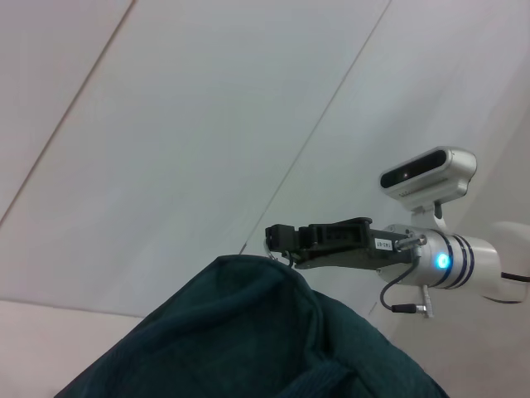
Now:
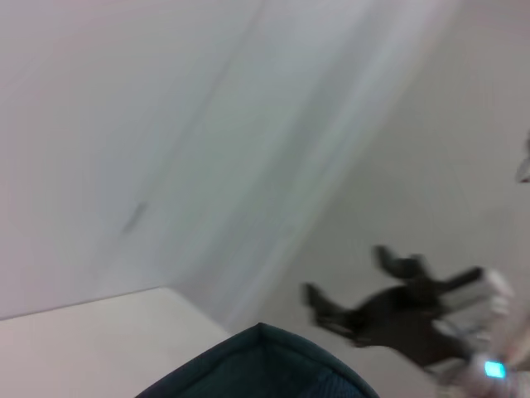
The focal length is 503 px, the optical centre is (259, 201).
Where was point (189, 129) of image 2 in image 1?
[280, 182]
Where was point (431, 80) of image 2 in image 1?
[506, 166]
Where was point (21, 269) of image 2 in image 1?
[169, 273]
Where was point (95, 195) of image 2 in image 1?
[217, 223]
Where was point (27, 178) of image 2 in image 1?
[179, 201]
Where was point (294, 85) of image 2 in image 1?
[362, 157]
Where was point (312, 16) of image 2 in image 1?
[370, 102]
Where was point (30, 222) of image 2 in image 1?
[177, 235]
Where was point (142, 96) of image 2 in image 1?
[249, 152]
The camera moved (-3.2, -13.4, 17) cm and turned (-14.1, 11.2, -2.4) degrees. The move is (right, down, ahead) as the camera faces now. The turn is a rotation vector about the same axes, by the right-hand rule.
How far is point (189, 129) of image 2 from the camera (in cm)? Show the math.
In image 1: (280, 182)
Lens distortion: small
Without the rotation = (280, 182) rotated by (14.1, -11.2, 2.4) degrees = (183, 52)
Disparity in y = 52 - 129 = -77 px
Pixels from centre = 52 - 201 = -149 px
Depth = (focal length * move down - pixels from centre * move ahead) / disparity = (503 * (-13.4) - (-149) * 17) / (-77) = (-6740.2 - (-2533)) / (-77) = -4207.2 / (-77) = 54.6 cm
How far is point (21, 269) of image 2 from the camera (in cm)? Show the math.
In image 1: (169, 273)
Lens distortion: small
Without the rotation = (169, 273) rotated by (14.1, -11.2, 2.4) degrees = (62, 143)
Disparity in y = 143 - 269 = -126 px
Pixels from centre = 143 - 201 = -58 px
Depth = (focal length * move down - pixels from centre * move ahead) / disparity = (503 * (-13.4) - (-58) * 17) / (-126) = (-6740.2 - (-986)) / (-126) = -5754.2 / (-126) = 45.7 cm
